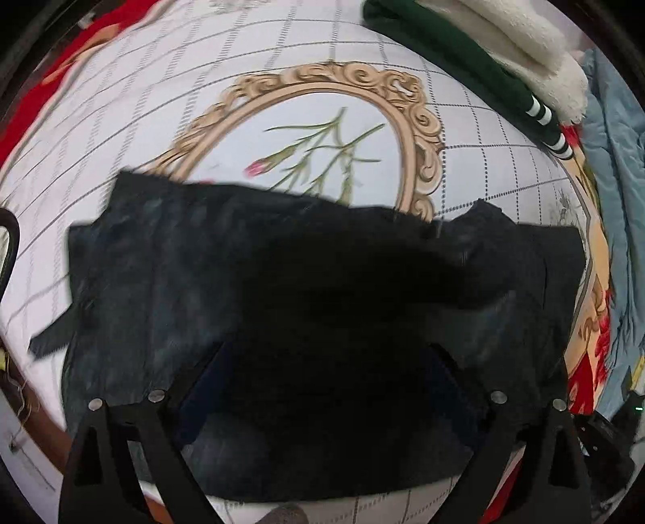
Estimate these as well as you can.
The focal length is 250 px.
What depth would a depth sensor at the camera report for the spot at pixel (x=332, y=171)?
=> 17.3 centimeters
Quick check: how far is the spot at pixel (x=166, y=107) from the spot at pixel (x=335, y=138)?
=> 16.4 centimeters
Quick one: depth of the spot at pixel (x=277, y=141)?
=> 16.8 centimeters
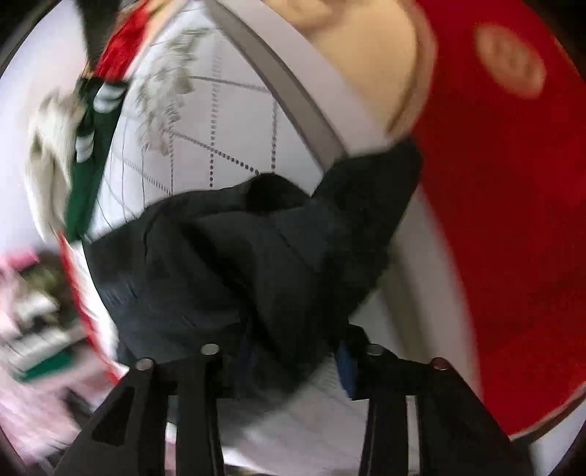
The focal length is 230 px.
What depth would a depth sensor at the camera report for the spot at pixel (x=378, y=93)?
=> 14.4 centimeters
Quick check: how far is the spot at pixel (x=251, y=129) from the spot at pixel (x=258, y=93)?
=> 4.0 centimeters
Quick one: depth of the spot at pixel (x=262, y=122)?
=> 18.4 centimeters
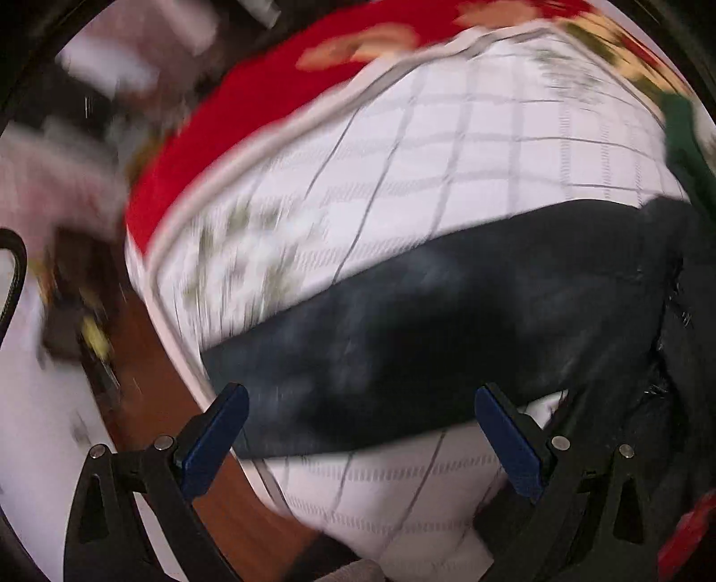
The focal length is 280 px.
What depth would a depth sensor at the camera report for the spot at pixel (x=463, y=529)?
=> 15.9 centimeters
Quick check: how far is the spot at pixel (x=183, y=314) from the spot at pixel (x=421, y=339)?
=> 22.9 centimeters
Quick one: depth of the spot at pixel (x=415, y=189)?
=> 21.3 centimeters
